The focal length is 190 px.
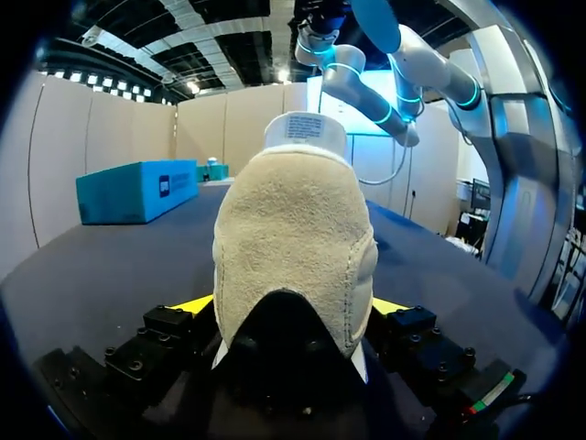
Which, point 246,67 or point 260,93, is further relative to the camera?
point 246,67

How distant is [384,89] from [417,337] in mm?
1818

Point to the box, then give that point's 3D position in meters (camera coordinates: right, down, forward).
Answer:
[136,189], at (-0.338, -0.077, 0.319)

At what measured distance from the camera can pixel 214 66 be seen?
142.96 inches

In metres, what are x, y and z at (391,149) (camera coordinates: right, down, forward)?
(1.140, -0.850, 1.881)

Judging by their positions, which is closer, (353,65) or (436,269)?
(436,269)

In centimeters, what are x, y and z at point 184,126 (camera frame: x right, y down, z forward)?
(-152.7, -140.7, 220.5)

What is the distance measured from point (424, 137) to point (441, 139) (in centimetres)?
28.6

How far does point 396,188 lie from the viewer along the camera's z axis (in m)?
2.116

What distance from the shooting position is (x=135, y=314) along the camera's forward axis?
0.117m

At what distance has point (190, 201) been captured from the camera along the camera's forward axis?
583mm

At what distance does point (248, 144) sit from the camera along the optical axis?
2.178m

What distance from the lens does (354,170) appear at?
2086 mm

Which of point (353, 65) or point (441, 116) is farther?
point (441, 116)

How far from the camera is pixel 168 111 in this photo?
2.066 metres

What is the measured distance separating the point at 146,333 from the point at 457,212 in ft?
9.999

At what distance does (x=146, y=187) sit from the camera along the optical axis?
336mm

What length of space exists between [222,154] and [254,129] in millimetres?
528
